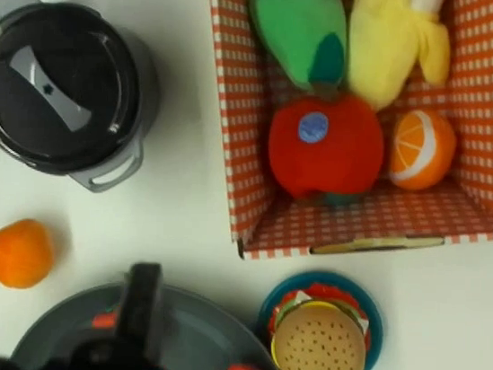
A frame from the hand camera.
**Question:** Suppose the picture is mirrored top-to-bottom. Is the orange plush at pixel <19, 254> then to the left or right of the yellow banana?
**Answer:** left

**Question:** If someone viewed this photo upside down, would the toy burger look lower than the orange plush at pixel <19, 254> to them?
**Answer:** no

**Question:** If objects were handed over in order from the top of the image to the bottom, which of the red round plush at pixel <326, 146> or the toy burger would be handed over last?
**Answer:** the toy burger

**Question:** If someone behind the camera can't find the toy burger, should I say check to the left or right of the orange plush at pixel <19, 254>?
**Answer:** right

